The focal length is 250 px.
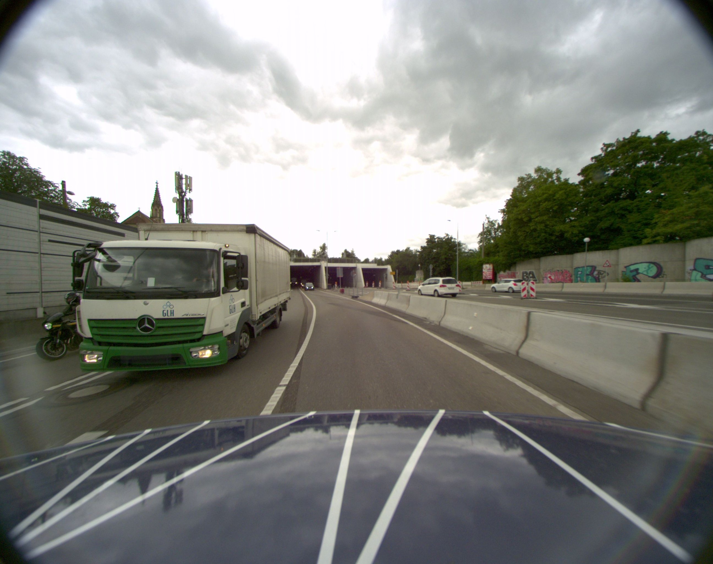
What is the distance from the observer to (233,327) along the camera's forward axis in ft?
16.1

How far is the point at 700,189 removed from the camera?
878 inches

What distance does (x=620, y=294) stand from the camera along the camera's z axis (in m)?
18.9

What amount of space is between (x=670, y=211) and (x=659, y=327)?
25084 millimetres

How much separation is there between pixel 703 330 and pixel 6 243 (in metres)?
21.5

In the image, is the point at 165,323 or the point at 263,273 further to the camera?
the point at 263,273

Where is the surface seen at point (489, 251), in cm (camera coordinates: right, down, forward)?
(2907, -734, 5527)

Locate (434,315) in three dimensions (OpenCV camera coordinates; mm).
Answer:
(2718, 1081, 8904)

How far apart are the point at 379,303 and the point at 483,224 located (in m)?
60.9

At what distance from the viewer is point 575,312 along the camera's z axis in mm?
10803

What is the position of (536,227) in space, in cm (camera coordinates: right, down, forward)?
(2152, -687, 3023)

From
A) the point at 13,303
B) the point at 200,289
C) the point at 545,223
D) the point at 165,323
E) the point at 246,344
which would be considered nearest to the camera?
the point at 165,323

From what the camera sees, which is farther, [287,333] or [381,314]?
[381,314]

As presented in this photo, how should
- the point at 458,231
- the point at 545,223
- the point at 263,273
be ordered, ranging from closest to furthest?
the point at 263,273, the point at 545,223, the point at 458,231

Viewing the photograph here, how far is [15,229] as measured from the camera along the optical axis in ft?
28.4

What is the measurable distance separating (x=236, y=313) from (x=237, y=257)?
4.01 feet

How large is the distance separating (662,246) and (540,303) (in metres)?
16.4

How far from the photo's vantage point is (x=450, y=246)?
53420 mm

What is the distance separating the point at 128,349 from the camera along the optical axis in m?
4.11

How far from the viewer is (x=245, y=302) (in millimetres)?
5644

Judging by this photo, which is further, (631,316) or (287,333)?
(631,316)

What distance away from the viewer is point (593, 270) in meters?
26.3

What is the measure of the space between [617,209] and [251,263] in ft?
120
